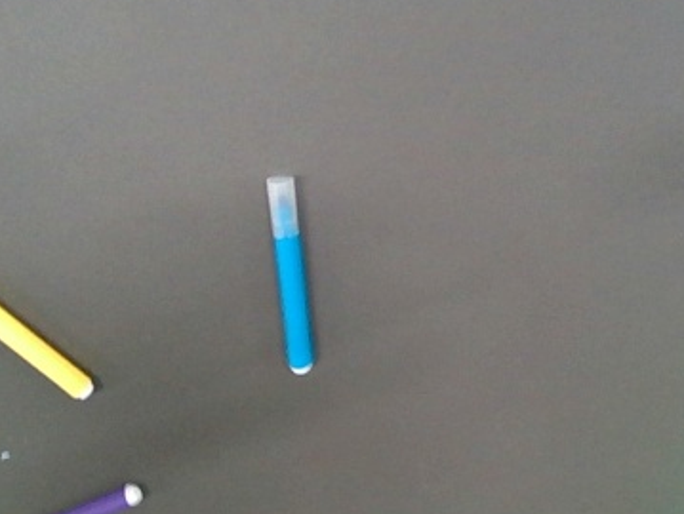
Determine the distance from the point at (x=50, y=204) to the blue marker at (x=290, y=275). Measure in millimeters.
It comes to 149 millimetres.
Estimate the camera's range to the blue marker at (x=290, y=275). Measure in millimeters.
Roughly 463 millimetres.
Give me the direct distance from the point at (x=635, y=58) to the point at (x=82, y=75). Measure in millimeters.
My estimate is 305 millimetres.
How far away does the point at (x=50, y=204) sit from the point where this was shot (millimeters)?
Estimated at 455 millimetres.
